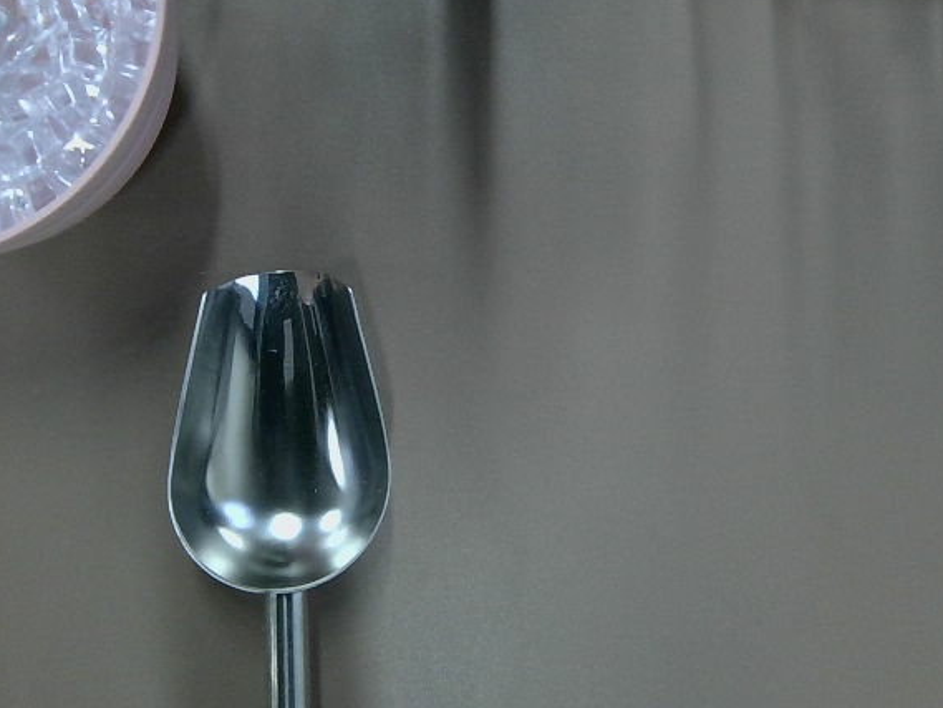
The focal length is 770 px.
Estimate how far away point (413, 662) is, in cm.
38.0
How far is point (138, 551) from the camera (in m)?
0.379
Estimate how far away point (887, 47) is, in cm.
38.8
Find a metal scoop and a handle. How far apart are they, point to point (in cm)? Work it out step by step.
Metal scoop: at (280, 461), depth ~ 35.4 cm
Handle: at (289, 685), depth ~ 32.9 cm
Gap across the image ~ 9.3 cm
Depth gap = 35.4 - 32.9 = 2.5 cm
Distance = sqrt(gap across the image**2 + depth gap**2) = sqrt(9.3**2 + 2.5**2) = 9.6 cm
